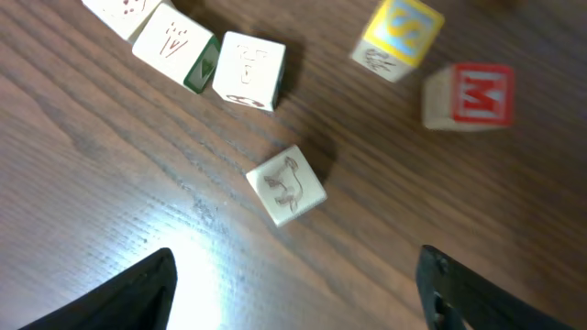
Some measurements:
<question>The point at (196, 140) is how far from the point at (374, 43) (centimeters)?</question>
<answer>~11.1 cm</answer>
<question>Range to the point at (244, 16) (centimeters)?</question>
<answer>~17.5 cm</answer>
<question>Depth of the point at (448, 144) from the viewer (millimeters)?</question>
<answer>~179 mm</answer>
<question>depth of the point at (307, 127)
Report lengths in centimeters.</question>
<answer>~17.7 cm</answer>
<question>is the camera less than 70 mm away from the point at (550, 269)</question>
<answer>No</answer>
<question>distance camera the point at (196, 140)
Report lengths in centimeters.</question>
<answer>~17.6 cm</answer>
